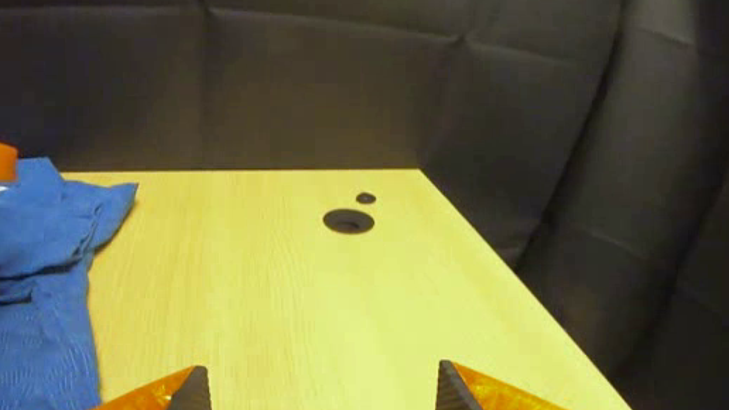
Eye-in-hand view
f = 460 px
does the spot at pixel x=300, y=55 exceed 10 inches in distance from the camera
yes
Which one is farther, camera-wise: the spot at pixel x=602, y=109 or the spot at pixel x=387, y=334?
the spot at pixel x=602, y=109
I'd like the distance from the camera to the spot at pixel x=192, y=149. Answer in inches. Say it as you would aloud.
twenty-one inches
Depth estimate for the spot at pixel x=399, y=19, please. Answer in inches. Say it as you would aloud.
twenty inches
